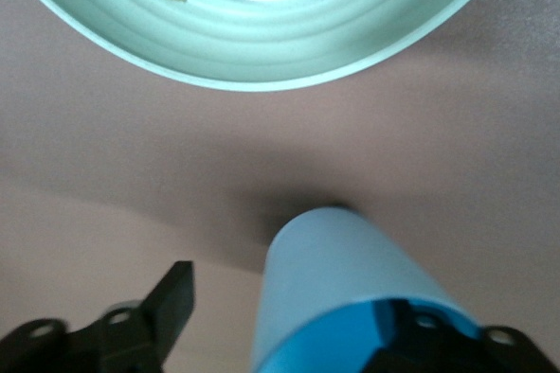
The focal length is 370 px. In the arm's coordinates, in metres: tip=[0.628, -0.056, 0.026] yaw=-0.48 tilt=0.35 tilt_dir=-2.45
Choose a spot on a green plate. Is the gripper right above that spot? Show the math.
Green plate: at (244, 34)
Going straight down, the gripper lands at: (294, 244)
Error right in the picture ~ -0.014 m
Error up in the picture ~ 0.108 m
Picture right, in the arm's axes = (cos(yaw), sin(yaw)) = (cos(-0.48), sin(-0.48)) = (0.887, -0.462)
Picture up, in the arm's axes = (-sin(yaw), cos(yaw)) = (0.462, 0.887)
Move = error right * picture right + error up * picture up = -0.014 * (0.887, -0.462) + 0.108 * (0.462, 0.887) = (0.037, 0.102) m
New position = tip + move = (0.628, -0.056) + (0.037, 0.102) = (0.665, 0.046) m
Length of the move = sqrt(0.037**2 + 0.102**2) = 0.109 m
Lined up (within 0.02 m)? 0.109 >= 0.02, so no
